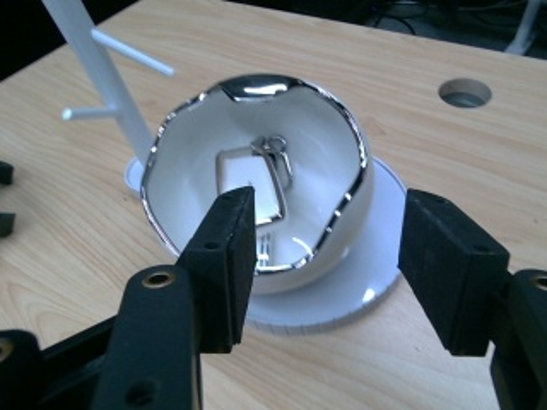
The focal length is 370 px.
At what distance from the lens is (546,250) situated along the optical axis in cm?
24.0

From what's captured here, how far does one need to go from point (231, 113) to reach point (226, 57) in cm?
25.4

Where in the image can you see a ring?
[253,183]

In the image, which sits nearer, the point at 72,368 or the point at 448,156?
the point at 72,368

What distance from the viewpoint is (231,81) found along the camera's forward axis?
0.720ft

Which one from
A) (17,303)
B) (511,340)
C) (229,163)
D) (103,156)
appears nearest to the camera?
(511,340)

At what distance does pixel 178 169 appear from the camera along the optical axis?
251mm

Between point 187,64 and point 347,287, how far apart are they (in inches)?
14.45

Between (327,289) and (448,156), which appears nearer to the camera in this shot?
(327,289)

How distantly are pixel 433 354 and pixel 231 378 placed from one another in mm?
123

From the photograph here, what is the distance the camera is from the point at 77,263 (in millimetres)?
309

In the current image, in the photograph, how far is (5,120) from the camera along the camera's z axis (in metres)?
0.466

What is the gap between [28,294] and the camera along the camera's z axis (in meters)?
0.298

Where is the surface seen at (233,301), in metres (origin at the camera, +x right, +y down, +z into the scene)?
(-0.008, 0.020, 0.079)

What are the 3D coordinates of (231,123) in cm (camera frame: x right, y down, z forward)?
(-2.8, -5.6, 25.8)

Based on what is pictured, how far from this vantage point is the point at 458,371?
0.676 feet

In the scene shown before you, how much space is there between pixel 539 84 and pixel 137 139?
373 millimetres

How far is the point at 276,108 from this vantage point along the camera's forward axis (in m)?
0.255
